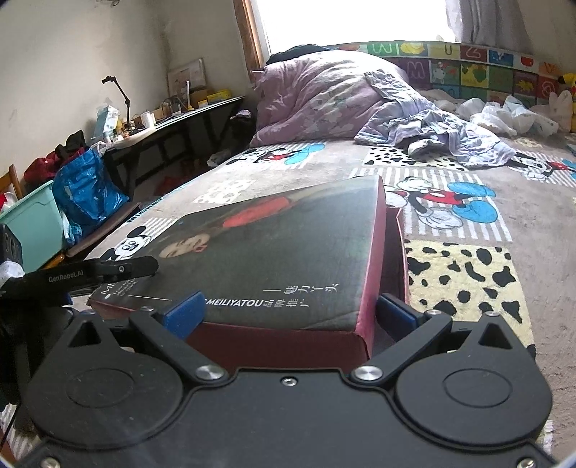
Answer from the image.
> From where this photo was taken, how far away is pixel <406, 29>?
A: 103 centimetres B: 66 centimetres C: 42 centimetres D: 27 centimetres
A
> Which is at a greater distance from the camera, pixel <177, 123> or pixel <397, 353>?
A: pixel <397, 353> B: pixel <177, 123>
B
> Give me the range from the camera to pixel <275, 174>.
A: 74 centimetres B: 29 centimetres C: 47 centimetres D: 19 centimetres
A
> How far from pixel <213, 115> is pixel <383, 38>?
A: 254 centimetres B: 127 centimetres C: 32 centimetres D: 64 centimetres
B
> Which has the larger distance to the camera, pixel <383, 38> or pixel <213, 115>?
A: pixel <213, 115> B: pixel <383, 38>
A
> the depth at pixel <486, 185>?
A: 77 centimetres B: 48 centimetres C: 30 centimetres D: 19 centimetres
B
